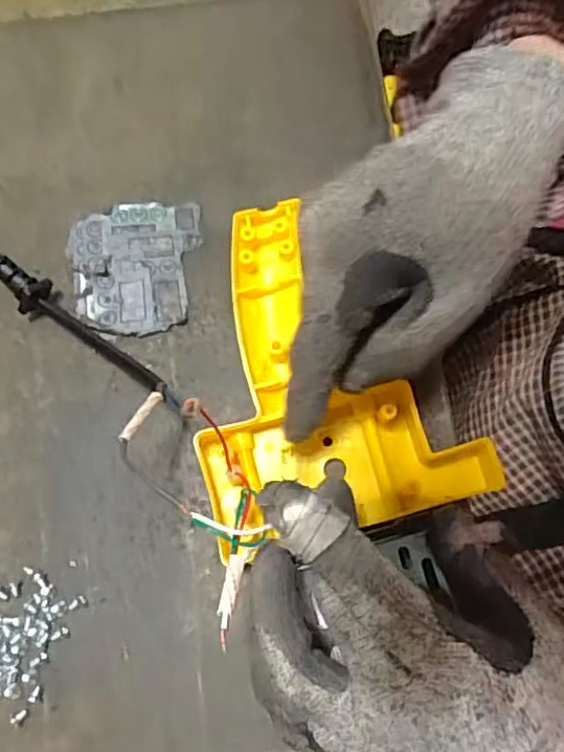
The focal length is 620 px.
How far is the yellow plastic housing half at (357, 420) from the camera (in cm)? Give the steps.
Edges: (235, 213), (233, 525)
Actual span ~ 14.6 cm
Apparent span = sqrt((235 - 233)**2 + (525 - 213)**2) = 312 px
Distance = focal length * actual span / apparent span = 620 * 14.6 / 312 = 29.0 cm
